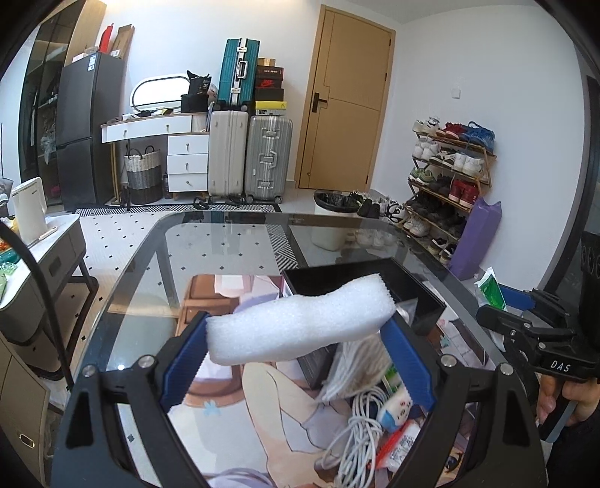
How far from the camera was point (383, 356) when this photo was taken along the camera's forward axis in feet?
0.555

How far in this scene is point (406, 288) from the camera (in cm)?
30.0

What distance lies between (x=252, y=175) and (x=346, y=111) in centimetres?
127.8

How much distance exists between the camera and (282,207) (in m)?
1.899

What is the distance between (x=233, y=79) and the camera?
4.457 feet

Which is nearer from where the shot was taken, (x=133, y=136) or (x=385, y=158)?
(x=133, y=136)

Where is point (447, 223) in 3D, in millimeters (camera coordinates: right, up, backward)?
(1075, 190, -1405)

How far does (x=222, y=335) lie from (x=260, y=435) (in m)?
0.143

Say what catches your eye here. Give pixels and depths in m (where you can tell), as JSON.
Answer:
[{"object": "glass table", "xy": [150, 285]}, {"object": "black box", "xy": [424, 297], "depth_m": 0.270}, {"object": "white foam block", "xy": [300, 323], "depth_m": 0.098}, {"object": "printed mat", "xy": [233, 409], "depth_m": 0.176}]

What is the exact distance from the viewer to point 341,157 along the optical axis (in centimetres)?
239.0

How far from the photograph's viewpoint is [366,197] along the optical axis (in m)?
2.317

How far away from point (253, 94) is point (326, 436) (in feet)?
6.556

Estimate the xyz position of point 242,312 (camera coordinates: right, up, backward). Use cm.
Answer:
(-2.7, -3.0, -10.6)

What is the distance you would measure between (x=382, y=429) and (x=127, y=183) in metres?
2.321

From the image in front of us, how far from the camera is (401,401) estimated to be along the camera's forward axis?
0.525 feet

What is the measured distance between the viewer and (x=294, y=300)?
10.7 cm

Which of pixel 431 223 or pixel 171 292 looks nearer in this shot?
pixel 171 292

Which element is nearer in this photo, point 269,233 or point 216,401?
point 216,401
